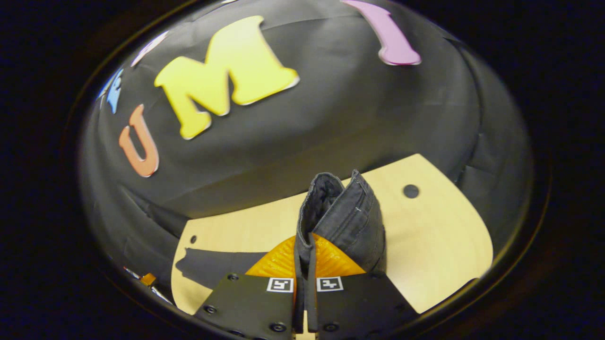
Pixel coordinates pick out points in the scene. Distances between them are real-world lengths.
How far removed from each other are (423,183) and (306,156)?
0.371 metres

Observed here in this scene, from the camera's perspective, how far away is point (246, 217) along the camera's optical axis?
52.2cm

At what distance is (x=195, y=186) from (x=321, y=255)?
52.9 cm

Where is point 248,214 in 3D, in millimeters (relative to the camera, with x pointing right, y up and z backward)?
(-209, -177, -534)

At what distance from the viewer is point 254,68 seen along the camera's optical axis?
0.800 ft

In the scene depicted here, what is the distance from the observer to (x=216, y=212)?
22.55 inches

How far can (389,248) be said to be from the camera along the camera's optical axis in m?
0.263

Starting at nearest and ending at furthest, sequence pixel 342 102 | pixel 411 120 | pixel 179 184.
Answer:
pixel 342 102, pixel 411 120, pixel 179 184

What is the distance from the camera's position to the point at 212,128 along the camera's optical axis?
12.63 inches

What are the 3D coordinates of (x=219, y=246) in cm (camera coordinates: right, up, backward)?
(-31.2, -30.6, -43.9)

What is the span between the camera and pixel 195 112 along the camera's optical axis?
286 mm

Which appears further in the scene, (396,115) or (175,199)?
(175,199)

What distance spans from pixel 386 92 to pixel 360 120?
0.121 metres

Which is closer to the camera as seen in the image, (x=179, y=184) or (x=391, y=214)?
(x=391, y=214)

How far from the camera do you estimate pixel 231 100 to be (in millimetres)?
284

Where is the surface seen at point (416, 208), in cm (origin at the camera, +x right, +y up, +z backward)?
(30.1, -10.3, -31.1)

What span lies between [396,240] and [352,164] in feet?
0.932

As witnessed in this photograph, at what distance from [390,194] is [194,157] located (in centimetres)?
59.6

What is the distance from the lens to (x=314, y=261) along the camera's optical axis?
0.091m

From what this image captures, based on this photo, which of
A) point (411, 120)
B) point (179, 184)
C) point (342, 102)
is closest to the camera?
point (342, 102)

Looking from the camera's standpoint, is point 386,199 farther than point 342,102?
Yes

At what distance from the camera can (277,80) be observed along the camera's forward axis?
0.880 ft

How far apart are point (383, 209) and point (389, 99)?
0.336 m
